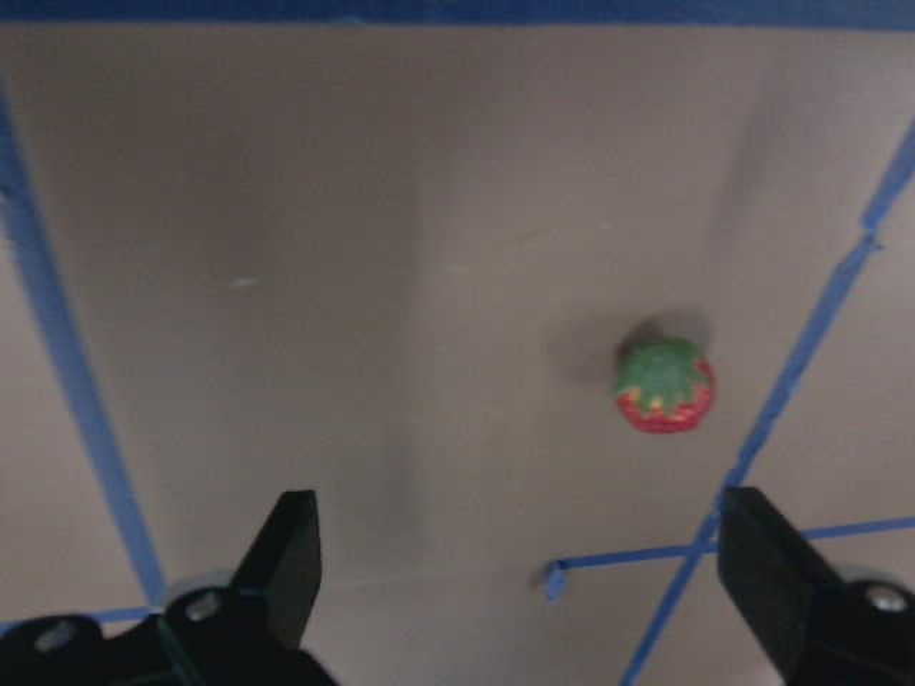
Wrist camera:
The off-center distance of the strawberry located at (665, 382) from the gripper centerline is 5.4 cm to the right.
The camera is separated from the strawberry located at (665, 382) by 22.9 cm.
